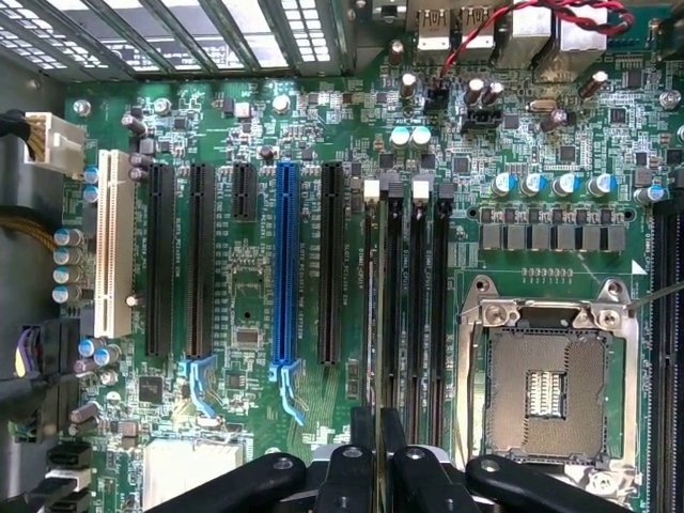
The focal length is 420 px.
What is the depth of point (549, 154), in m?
0.186
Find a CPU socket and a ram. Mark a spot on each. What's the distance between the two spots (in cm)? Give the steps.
CPU socket: at (546, 385), depth: about 18.4 cm
Ram: at (382, 310), depth: about 19.0 cm
Gap in the image plane: about 7.9 cm
Depth gap = 19.0 - 18.4 = 0.6 cm
Distance = sqrt(gap in the image plane^2 + depth gap^2) = sqrt(7.9^2 + 0.6^2) = 7.9 cm
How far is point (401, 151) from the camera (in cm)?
19.2
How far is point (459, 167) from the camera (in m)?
0.189
